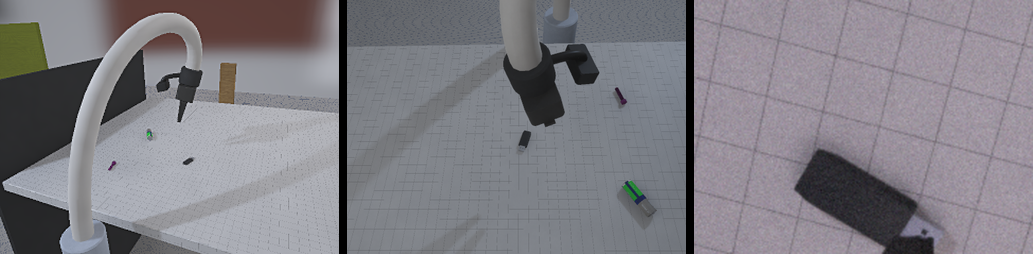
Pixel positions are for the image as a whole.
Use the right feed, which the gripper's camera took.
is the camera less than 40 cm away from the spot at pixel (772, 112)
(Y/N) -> Y
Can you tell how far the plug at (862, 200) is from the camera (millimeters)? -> 231
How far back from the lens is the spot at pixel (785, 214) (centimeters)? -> 24.3
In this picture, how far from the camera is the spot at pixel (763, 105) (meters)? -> 0.236
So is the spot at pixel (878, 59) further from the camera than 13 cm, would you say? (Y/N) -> Y
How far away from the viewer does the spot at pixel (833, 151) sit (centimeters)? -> 23.6
